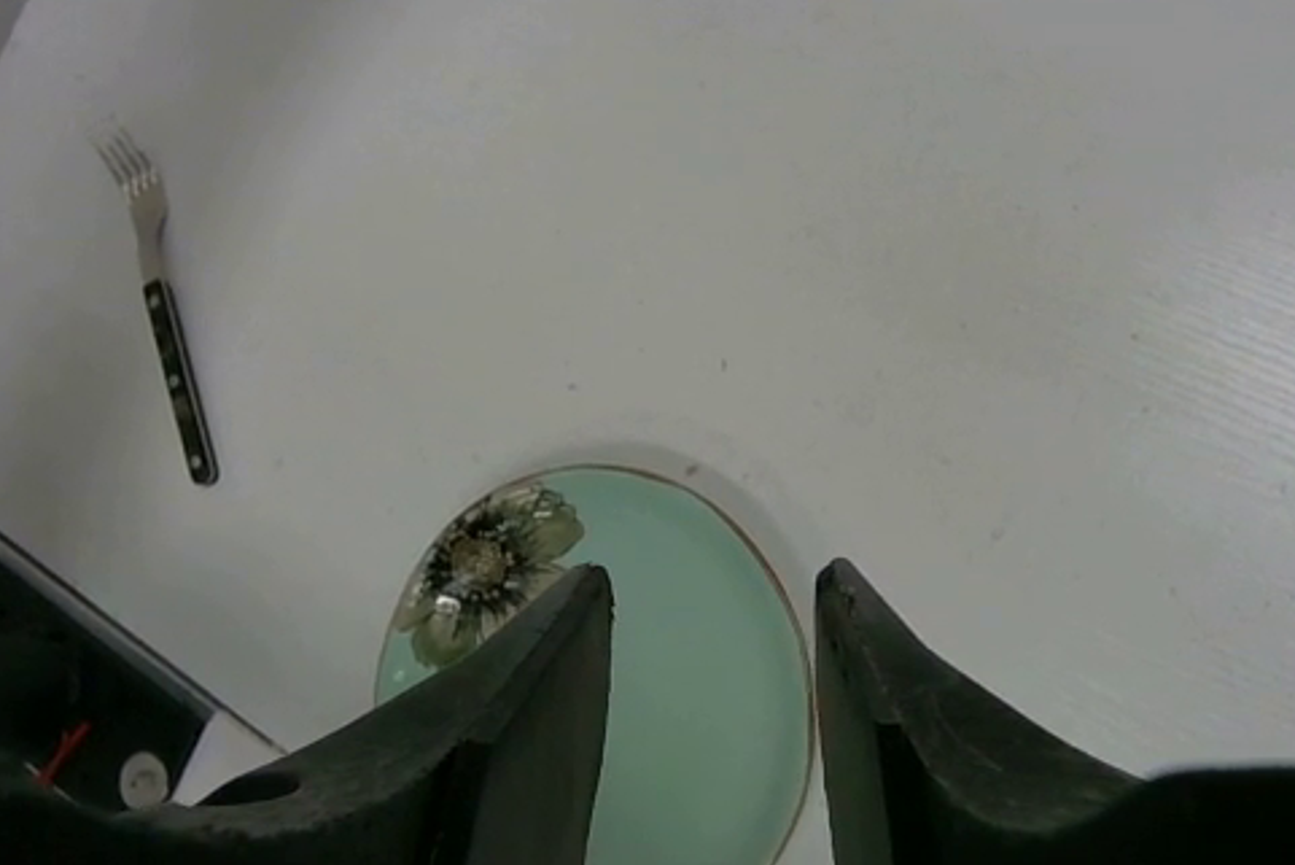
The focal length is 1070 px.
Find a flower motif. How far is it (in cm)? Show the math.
Position in the image: (488, 567)
Edges: (406, 632), (564, 501)
Size in pixels = sqrt((564 - 406)^2 + (632 - 501)^2) = 205 px
Actual size ≈ 9.3 cm
Depth = focal length * actual size / size in pixels = 1070 * 9.3 / 205 = 48.5 cm
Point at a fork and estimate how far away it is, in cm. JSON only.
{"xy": [135, 176], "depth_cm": 58.0}
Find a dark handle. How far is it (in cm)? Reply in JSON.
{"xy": [160, 300], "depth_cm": 55.3}
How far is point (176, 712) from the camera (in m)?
0.518
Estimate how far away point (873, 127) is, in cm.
44.0
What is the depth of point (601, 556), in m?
0.449
